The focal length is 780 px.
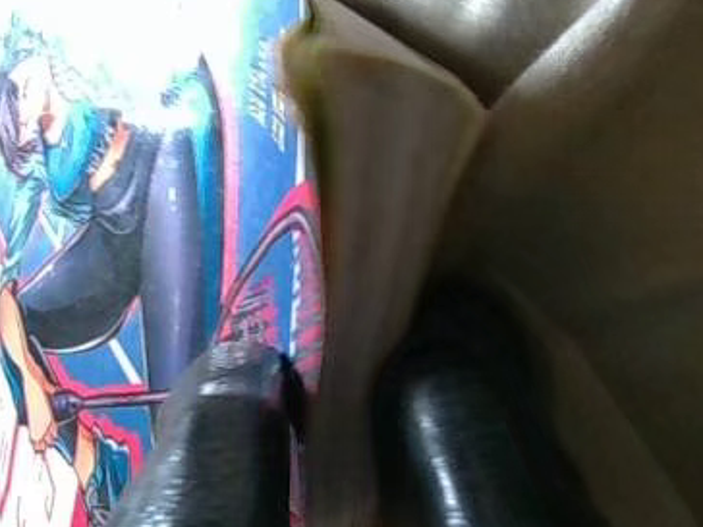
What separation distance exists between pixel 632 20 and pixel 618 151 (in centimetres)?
1.3

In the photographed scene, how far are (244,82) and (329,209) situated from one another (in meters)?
0.031

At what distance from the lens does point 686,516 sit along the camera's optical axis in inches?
3.25

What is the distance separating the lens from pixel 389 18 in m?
0.093

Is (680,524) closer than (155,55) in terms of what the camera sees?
Yes

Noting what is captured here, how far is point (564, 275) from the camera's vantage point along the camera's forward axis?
0.282 feet

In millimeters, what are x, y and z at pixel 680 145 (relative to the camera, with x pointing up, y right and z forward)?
(11, 31, 75)

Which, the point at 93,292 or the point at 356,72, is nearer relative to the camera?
the point at 356,72

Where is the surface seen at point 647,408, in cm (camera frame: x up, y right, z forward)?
(-1.6, 3.2, 8.4)

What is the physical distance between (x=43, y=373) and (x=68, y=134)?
56mm

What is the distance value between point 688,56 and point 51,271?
0.474ft

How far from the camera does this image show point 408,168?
0.087 m

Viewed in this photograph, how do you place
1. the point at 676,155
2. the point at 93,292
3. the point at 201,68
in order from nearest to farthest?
the point at 676,155, the point at 201,68, the point at 93,292

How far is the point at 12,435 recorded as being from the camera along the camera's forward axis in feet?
0.644

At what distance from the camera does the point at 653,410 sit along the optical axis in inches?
3.28

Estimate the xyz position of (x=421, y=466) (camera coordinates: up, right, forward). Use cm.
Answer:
(-1.9, 0.6, 7.1)

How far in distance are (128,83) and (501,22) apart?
3.34 inches

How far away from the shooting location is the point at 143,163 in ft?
0.448

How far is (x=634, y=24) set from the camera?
0.232ft

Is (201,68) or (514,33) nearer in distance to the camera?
(514,33)

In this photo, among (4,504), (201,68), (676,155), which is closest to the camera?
(676,155)

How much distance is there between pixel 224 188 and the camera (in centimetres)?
10.9
